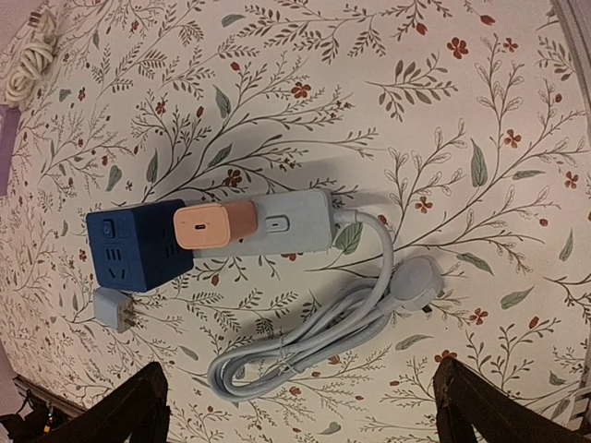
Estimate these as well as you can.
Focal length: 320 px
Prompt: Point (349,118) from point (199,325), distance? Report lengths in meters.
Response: Straight line: 0.236 meters.

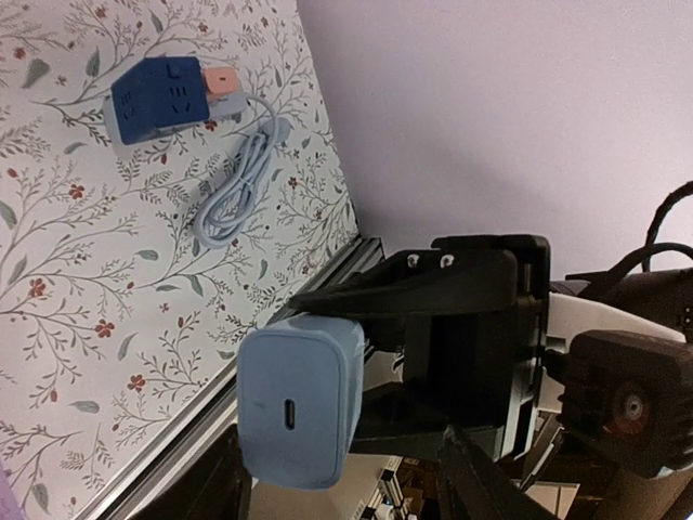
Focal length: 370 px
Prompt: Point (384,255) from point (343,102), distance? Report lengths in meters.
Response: Straight line: 0.317 meters.

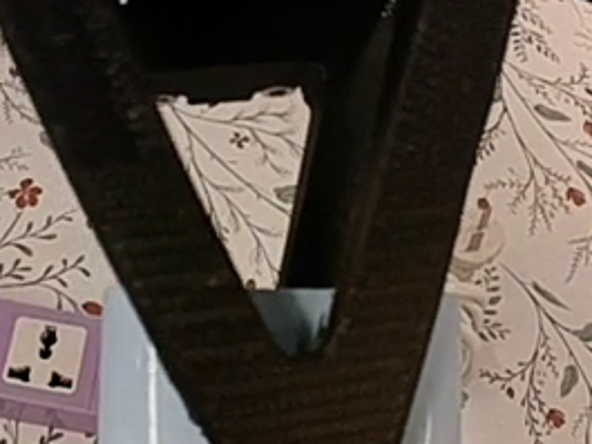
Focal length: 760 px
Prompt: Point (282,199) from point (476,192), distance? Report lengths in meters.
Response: Straight line: 0.128 meters.

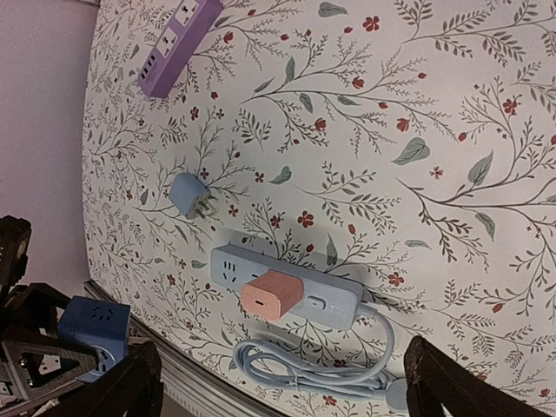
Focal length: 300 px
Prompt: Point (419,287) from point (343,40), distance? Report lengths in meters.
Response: Straight line: 0.239 meters.

